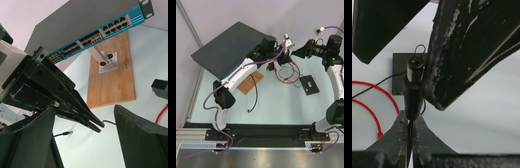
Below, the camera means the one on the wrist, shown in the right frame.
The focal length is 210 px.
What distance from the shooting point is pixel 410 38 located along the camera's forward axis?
0.54m

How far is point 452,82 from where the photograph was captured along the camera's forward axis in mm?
70

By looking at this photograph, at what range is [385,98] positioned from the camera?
0.46 meters

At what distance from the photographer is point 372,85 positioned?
465 mm

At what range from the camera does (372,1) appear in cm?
11.9

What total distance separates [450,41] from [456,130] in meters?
0.41

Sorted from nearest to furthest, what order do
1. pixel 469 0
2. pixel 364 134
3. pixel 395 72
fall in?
pixel 469 0 < pixel 364 134 < pixel 395 72

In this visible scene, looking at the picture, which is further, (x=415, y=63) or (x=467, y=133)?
(x=467, y=133)

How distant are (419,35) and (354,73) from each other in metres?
0.19

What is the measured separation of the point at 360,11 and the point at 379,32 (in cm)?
1.8

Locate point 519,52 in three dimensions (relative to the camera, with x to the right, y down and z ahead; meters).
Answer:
(0.213, -0.080, 0.558)

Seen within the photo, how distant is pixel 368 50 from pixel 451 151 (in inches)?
3.39

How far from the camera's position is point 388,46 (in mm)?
519

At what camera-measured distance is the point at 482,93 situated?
1.627 feet

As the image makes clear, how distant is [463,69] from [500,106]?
0.44 m

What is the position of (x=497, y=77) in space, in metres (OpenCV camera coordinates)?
(0.147, -0.014, 0.518)

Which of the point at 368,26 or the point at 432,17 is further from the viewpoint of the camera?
the point at 432,17

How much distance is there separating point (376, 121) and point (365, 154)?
0.43 m

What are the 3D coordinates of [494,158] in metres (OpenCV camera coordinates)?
(0.010, 0.012, 0.035)

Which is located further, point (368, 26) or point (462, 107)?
point (462, 107)

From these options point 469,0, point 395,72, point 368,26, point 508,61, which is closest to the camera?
point 469,0

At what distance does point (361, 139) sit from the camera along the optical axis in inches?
16.42

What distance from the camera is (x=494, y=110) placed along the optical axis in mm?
482
